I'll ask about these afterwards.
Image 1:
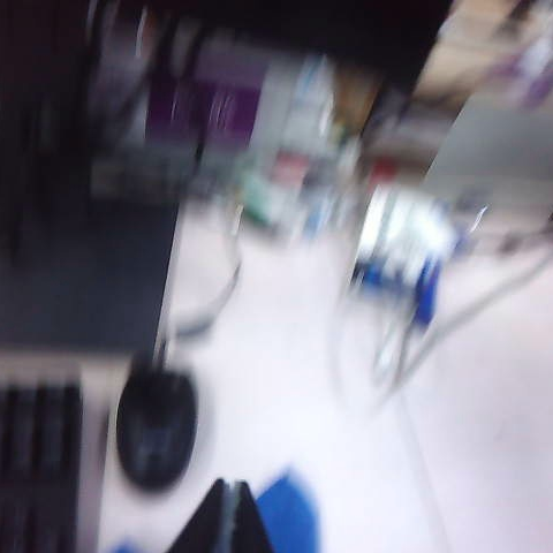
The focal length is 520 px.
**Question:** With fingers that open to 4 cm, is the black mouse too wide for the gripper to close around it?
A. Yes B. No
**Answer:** A

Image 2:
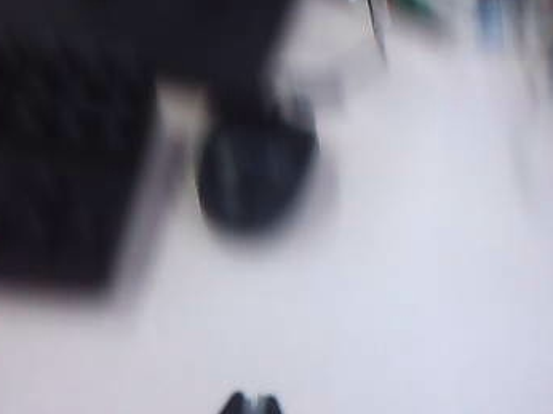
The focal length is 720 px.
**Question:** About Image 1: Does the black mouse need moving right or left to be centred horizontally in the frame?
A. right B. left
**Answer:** A

